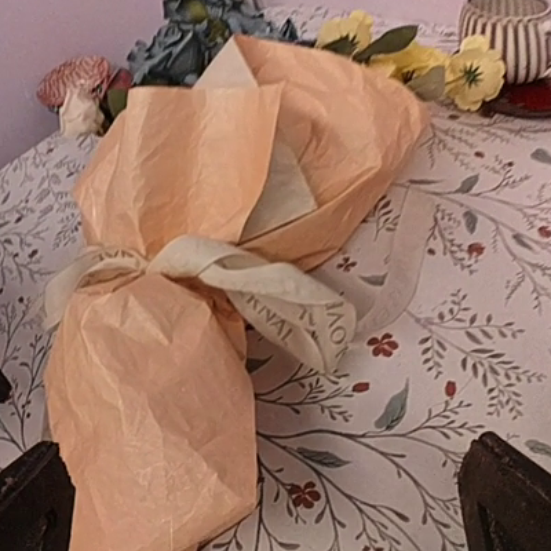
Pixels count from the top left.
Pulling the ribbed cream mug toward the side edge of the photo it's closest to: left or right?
Right.
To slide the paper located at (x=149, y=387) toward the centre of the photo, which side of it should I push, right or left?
Left.
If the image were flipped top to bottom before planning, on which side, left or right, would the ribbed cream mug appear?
Right.
